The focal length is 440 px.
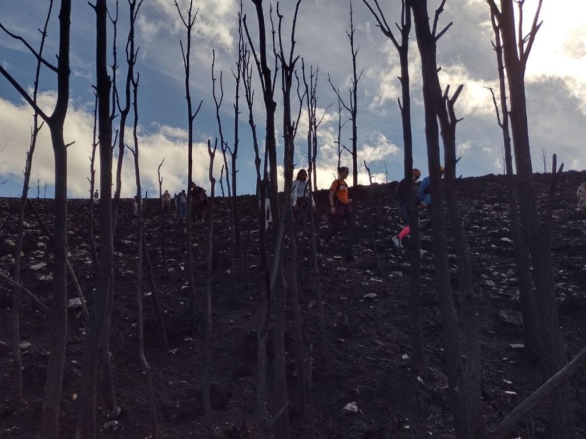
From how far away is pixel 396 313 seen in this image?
6.71 m

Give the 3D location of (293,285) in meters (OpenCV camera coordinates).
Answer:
(0.00, 0.57, 3.85)

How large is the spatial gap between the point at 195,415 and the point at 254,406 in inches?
24.3

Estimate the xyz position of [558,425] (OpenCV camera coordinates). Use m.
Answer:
(1.35, 1.05, 2.30)

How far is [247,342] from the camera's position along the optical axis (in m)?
5.71

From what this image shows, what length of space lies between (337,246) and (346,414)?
19.2 feet

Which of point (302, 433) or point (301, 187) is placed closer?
point (302, 433)

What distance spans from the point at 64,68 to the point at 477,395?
2.48m

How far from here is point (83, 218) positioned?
46.3 ft

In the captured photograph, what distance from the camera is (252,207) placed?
54.9ft

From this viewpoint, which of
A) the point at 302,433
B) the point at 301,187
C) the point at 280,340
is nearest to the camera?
the point at 280,340

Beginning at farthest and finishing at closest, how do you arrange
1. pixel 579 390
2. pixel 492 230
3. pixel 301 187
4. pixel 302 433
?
pixel 492 230
pixel 301 187
pixel 579 390
pixel 302 433

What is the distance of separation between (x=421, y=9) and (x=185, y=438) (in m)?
3.94

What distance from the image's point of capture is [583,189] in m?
6.53

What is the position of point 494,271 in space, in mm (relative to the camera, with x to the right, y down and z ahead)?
(3859, 991, 8620)

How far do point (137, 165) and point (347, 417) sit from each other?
3.77m

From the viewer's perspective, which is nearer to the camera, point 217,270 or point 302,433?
point 302,433

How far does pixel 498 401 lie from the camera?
14.4ft

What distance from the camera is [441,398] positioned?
4.75m

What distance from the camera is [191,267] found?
5.73 m

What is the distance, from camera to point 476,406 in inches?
76.3

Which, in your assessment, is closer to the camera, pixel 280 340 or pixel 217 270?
pixel 280 340

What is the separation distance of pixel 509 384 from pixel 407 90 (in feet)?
11.7
